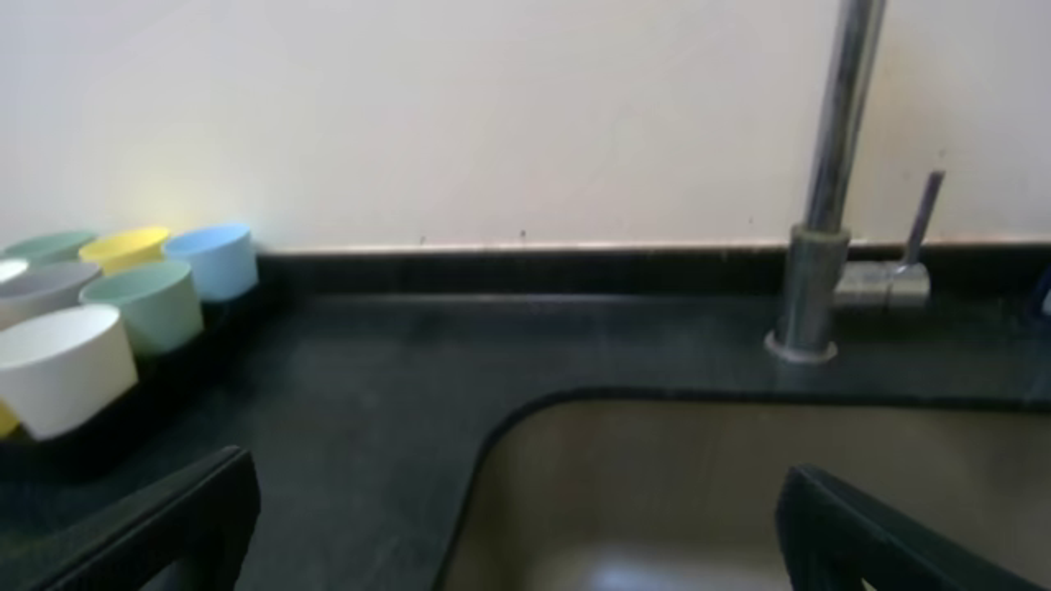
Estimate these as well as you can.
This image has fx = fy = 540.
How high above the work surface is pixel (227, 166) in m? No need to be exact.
0.13
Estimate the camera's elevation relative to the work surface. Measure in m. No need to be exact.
0.24
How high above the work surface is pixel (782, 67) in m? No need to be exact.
0.19
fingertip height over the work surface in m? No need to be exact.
0.17
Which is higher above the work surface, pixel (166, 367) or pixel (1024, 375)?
pixel (166, 367)
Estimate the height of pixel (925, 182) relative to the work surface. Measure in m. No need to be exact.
0.09
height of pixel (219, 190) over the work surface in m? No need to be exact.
0.11
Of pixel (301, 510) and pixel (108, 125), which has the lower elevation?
pixel (301, 510)
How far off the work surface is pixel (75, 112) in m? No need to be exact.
0.19
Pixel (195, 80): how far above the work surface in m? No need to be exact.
0.21
